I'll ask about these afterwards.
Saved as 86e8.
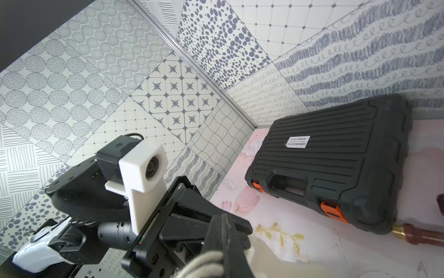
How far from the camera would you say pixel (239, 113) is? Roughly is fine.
approx. 92 cm
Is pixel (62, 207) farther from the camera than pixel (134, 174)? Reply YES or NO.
YES
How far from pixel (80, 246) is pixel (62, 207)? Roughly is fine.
approx. 7 cm
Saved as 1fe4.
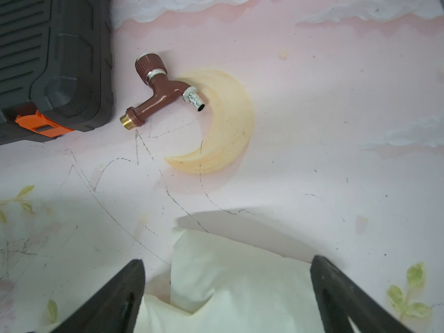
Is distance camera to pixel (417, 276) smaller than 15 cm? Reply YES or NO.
NO
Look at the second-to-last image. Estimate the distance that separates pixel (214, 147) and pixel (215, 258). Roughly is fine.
approx. 81 cm
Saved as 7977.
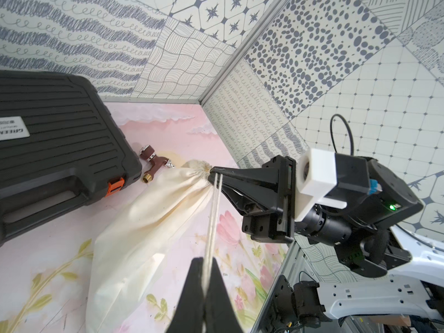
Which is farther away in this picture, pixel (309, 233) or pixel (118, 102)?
pixel (118, 102)
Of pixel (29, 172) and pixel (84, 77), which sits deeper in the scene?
pixel (84, 77)
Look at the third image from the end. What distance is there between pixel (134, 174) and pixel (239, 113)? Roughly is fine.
approx. 84 cm
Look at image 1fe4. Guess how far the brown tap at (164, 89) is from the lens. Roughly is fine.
approx. 26 cm
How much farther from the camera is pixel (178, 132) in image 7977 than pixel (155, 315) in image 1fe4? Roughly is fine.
47 cm
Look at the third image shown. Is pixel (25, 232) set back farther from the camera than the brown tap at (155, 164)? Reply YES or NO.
NO
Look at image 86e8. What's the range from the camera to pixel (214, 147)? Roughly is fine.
approx. 88 cm
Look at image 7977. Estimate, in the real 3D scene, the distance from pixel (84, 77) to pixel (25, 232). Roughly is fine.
approx. 33 cm
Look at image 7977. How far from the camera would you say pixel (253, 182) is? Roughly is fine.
approx. 23 cm
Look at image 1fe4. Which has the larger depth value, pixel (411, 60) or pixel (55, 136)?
pixel (55, 136)
